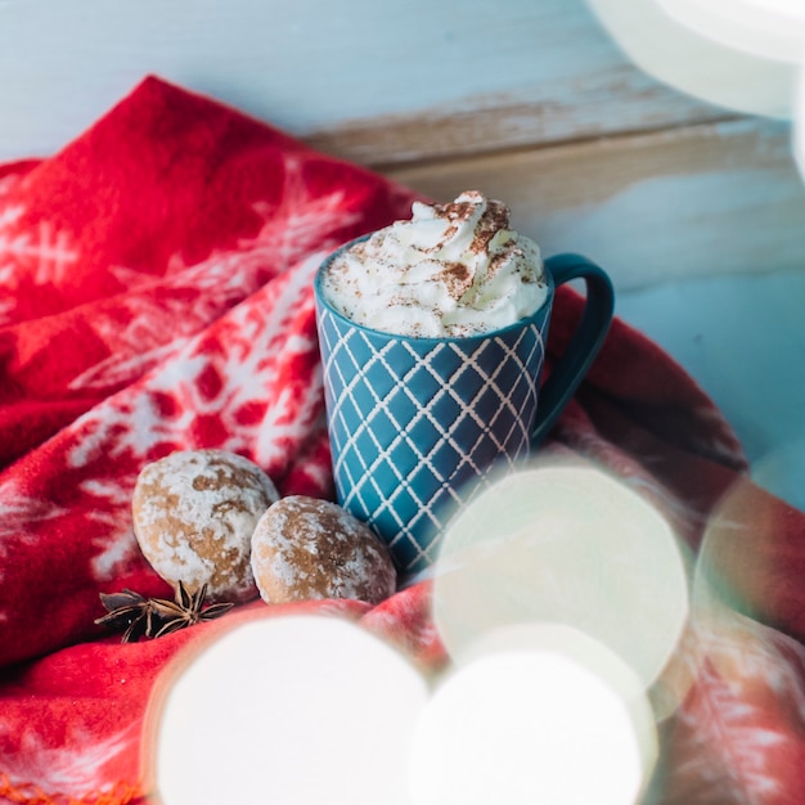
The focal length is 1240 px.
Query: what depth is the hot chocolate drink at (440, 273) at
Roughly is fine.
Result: Estimated at 42cm.
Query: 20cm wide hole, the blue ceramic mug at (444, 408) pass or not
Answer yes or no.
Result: Yes.
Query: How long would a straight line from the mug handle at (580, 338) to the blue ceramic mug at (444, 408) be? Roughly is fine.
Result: I get 8cm.
